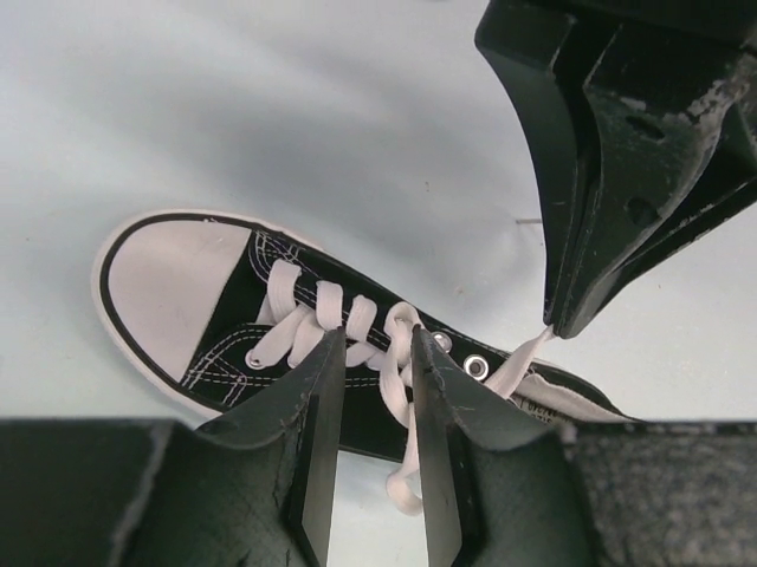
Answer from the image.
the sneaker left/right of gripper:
left
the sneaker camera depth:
18 centimeters
